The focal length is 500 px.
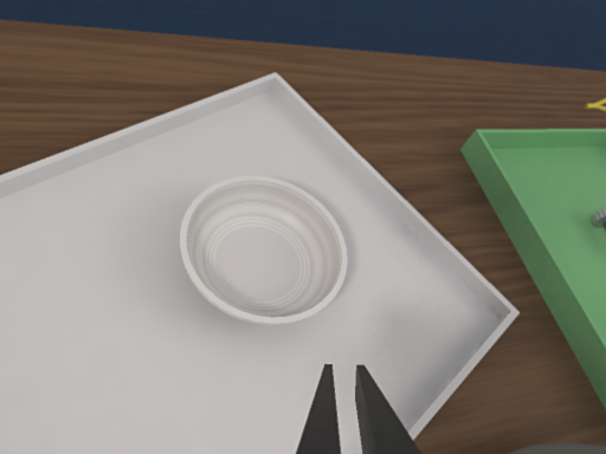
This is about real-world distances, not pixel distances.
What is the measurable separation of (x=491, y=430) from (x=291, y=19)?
63.1 cm

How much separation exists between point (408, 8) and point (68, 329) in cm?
71.4

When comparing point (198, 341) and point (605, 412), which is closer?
point (198, 341)

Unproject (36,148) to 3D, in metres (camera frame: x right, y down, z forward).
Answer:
(-0.147, -0.043, 0.278)

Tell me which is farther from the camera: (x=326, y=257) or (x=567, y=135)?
(x=567, y=135)

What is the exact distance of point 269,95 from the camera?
1.160 feet

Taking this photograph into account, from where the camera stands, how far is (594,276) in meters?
0.350

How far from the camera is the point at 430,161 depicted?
0.370m

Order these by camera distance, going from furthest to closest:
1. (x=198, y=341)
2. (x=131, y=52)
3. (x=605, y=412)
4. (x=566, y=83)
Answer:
(x=566, y=83)
(x=131, y=52)
(x=605, y=412)
(x=198, y=341)

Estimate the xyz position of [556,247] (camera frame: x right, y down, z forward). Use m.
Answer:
(0.179, 0.015, 0.354)

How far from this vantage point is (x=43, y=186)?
0.862ft

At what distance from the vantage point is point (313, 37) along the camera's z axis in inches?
30.23

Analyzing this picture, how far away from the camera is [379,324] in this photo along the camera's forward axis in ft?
0.908

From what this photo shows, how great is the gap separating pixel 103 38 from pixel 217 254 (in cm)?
18.4

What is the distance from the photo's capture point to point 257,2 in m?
0.694

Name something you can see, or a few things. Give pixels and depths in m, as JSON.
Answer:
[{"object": "tray", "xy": [175, 357], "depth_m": 0.234}, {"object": "bowl", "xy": [263, 250], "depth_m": 0.276}]

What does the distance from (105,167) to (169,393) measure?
0.131m

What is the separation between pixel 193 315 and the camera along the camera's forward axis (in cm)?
24.8
